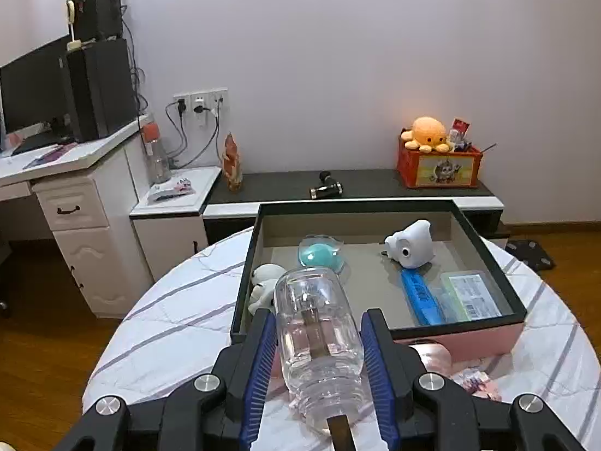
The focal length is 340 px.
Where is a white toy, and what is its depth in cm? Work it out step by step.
Location: (409, 245)
Edges: (404, 229), (421, 266)
Size in the image = sqrt((421 - 404)**2 + (266 - 229)**2) = 41 px
Physical size ~ 5.0 cm
Depth = focal length * physical size / size in the image = 340 * 5.0 / 41 = 41.5 cm
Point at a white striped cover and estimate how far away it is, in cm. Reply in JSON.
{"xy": [171, 326], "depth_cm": 34.8}
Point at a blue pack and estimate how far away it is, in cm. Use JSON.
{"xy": [422, 296], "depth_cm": 35.7}
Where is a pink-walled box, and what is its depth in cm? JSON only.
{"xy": [465, 343], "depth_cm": 28.4}
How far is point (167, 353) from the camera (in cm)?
31.5
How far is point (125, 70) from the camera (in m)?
1.105
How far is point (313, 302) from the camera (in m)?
0.121
